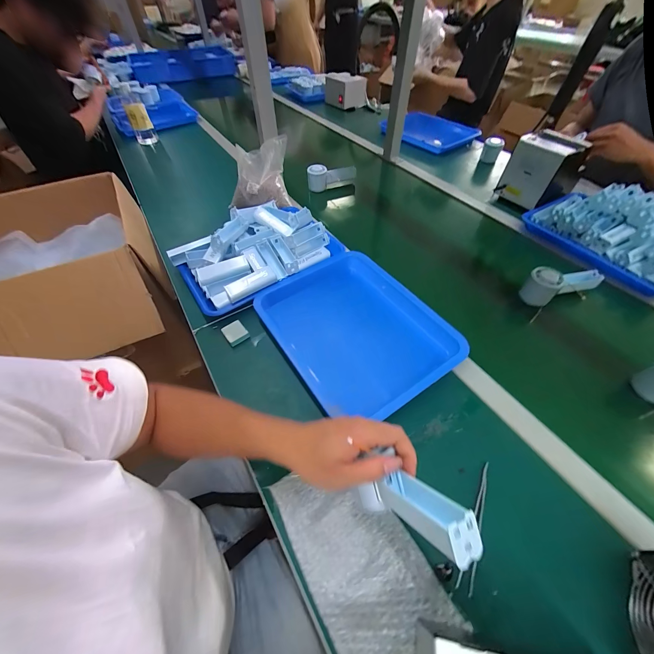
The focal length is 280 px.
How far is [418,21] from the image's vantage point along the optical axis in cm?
77.9

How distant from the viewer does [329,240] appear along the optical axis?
2.266ft

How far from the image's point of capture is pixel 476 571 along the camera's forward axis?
329 millimetres

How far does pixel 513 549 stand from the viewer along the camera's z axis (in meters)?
0.351

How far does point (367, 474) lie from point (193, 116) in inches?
77.56

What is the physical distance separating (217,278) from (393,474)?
0.494 meters

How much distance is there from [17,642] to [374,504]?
0.260 meters

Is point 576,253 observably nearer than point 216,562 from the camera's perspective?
No

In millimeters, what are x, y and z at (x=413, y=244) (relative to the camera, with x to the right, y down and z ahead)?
(367, -349, 1195)

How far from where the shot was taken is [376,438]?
0.287 metres

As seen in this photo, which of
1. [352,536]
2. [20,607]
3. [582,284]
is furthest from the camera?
[582,284]

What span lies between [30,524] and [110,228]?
2.622 ft

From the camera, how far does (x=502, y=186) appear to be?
817 mm

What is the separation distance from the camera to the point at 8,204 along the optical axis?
37.30 inches

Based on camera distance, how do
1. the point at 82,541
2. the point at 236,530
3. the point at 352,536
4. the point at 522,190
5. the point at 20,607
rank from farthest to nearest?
the point at 522,190 → the point at 236,530 → the point at 352,536 → the point at 82,541 → the point at 20,607

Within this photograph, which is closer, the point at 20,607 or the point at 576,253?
the point at 20,607

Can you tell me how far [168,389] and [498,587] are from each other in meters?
0.465

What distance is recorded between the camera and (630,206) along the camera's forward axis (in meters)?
0.627

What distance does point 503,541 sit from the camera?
357mm

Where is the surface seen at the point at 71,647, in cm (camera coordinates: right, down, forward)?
(-15.9, 20.0, 17.6)

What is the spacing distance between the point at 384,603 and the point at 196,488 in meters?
0.391

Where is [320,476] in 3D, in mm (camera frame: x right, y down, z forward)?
(-6, 149, 280)
